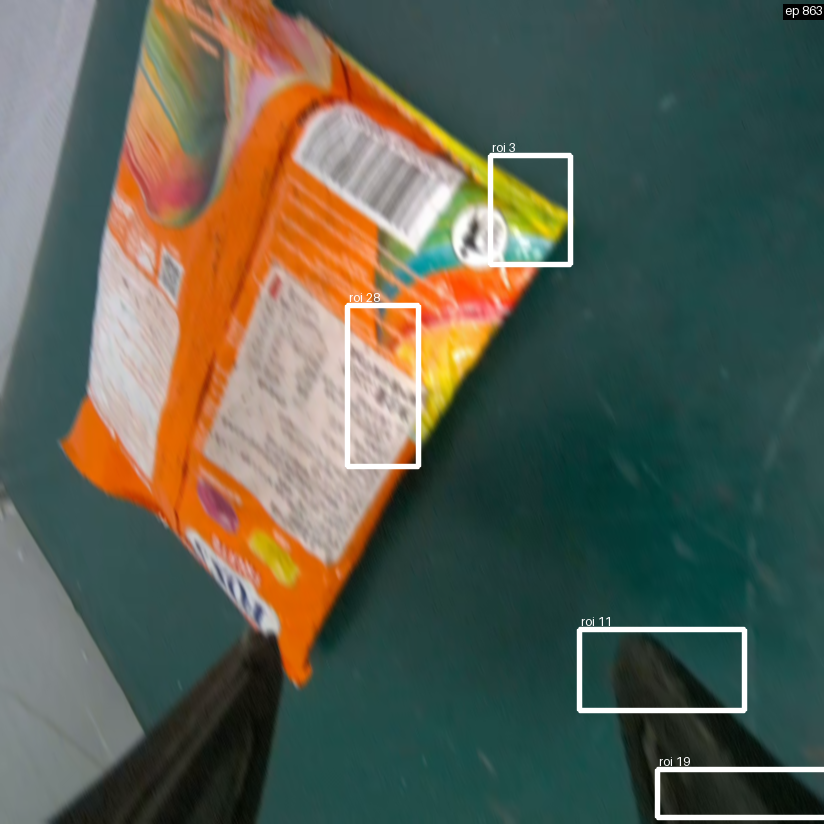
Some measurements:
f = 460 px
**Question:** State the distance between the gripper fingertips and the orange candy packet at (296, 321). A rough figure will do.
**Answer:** 8 centimeters

